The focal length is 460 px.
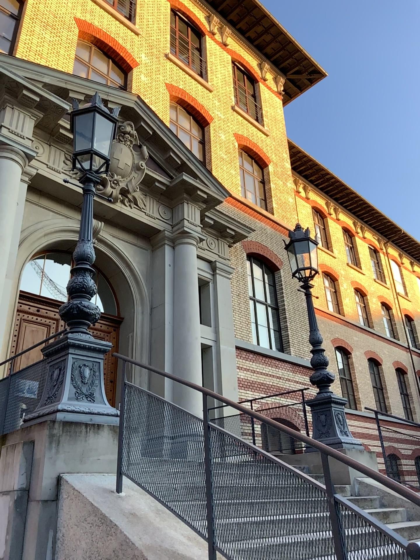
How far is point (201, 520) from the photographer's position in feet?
8.92

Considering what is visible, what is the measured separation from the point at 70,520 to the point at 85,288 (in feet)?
6.96

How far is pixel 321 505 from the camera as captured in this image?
2.04 m

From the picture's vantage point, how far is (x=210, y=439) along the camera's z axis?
2816 mm

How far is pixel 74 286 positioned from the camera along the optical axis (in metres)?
4.66

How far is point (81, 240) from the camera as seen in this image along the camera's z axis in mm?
4770

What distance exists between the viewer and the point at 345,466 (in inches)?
76.0

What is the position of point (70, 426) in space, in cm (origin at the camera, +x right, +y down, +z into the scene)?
(-110, 120, 367)

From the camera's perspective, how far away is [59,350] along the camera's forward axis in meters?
4.41

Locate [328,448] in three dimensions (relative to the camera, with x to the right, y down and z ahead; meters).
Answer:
(0.52, 0.75, 2.01)

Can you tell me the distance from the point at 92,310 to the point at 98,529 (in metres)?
2.06

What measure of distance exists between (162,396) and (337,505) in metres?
1.65

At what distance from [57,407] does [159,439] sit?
3.55ft

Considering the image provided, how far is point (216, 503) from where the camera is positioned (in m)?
2.66

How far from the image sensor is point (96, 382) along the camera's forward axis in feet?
13.6

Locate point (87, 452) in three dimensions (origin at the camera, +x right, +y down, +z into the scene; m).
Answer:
(-0.95, 1.40, 3.65)
